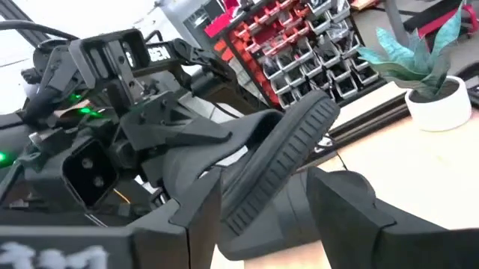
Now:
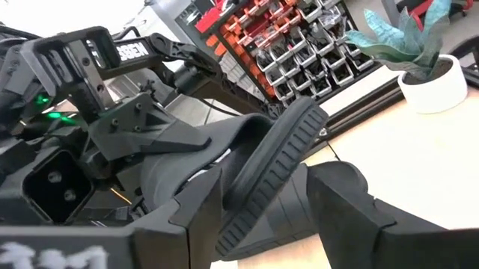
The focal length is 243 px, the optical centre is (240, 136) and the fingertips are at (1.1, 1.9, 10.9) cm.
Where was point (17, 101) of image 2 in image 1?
[57, 96]
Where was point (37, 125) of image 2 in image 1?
[66, 120]
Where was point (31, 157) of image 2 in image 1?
[68, 144]
